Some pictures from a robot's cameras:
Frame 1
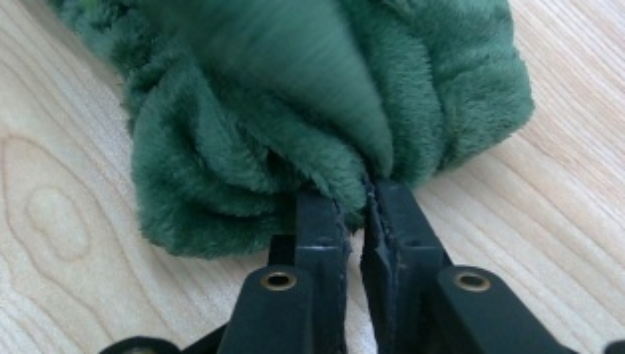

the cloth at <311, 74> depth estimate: 3.1 inches
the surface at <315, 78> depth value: 3.1 inches
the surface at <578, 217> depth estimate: 5.2 inches
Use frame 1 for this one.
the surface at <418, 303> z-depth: 2.9 inches
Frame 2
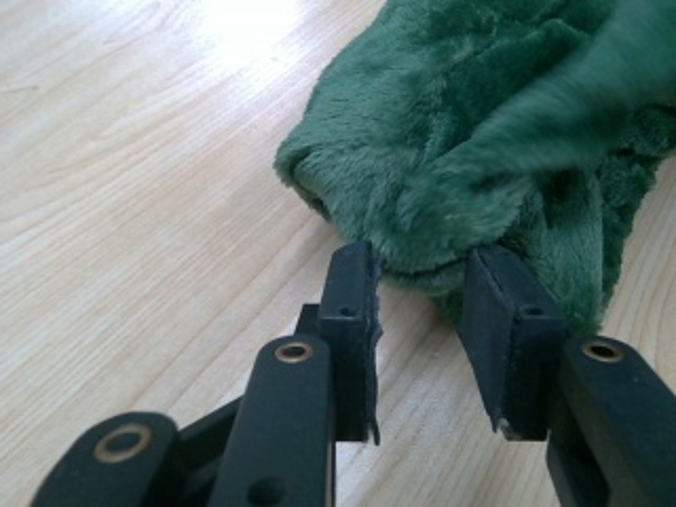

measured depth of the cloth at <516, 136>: 4.7 inches
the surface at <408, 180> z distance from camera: 3.9 inches
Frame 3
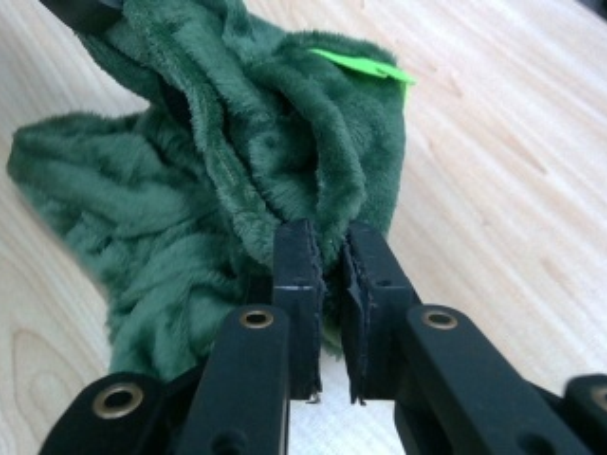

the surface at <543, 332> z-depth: 8.1 inches
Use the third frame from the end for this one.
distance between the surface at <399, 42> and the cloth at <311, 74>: 0.8 inches
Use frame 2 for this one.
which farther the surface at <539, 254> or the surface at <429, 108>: the surface at <429, 108>
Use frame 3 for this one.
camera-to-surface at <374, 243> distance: 3.6 inches
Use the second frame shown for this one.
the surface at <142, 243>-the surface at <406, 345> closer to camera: the surface at <406, 345>
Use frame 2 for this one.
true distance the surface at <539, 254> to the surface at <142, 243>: 5.5 inches
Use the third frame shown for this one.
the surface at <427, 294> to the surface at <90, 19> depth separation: 2.7 inches
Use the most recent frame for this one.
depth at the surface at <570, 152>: 10.6 inches
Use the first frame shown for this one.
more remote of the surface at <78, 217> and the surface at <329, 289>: the surface at <78, 217>
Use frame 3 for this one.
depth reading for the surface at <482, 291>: 8.3 inches
